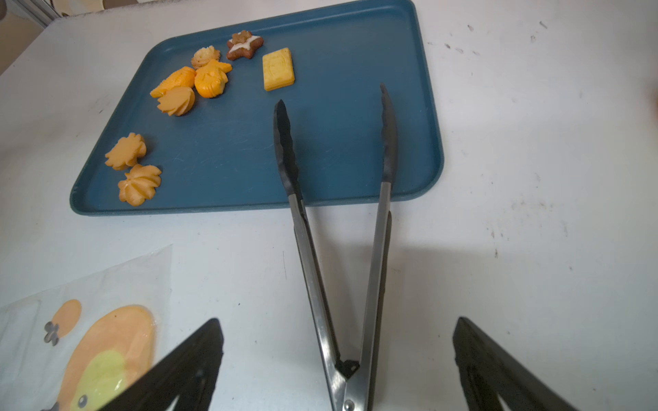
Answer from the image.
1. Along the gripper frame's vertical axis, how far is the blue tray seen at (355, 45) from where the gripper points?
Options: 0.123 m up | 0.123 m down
0.123 m up
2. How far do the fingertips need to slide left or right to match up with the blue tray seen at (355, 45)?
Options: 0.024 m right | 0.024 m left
0.024 m right
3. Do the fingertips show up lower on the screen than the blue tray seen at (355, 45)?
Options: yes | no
yes
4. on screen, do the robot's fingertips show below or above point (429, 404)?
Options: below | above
above
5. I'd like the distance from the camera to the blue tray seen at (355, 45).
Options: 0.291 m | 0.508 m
0.291 m
